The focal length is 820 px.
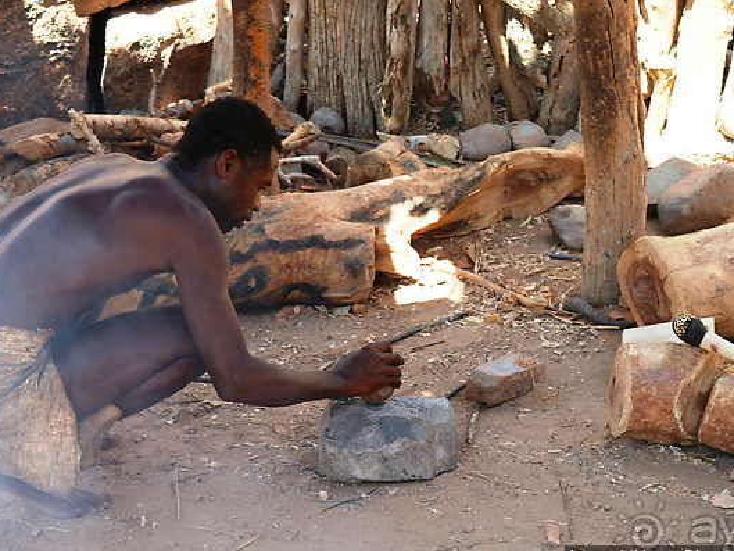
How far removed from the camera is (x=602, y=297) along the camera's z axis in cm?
432

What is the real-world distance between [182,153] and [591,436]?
1841 millimetres

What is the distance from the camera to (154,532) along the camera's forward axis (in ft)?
8.46

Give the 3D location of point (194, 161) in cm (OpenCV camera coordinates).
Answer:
(-56, -37, 264)

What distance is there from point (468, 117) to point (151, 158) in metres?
3.32

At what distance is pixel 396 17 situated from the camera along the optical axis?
7698 millimetres

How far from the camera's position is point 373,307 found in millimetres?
4744

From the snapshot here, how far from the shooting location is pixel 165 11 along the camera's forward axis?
7555 mm

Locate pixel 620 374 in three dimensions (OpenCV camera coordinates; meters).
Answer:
(0.94, 0.37, 3.07)

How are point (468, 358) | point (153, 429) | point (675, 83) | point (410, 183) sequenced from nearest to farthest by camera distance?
1. point (153, 429)
2. point (468, 358)
3. point (410, 183)
4. point (675, 83)

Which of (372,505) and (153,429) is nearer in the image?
(372,505)

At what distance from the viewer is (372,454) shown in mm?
2829

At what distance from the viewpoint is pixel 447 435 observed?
2923 millimetres

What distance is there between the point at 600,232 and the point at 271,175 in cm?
215

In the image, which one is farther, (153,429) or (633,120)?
(633,120)

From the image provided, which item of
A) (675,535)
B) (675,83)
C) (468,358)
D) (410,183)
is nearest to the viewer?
(675,535)

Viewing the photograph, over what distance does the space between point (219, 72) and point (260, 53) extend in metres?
2.38

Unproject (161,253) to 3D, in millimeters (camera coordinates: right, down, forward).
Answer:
(-628, -68, 2485)

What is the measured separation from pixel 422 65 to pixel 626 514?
6092 millimetres

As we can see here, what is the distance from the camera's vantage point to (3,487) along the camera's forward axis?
266 cm

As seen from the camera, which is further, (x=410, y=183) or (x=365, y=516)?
(x=410, y=183)

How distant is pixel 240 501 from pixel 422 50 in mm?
6021

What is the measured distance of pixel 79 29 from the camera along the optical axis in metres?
6.65
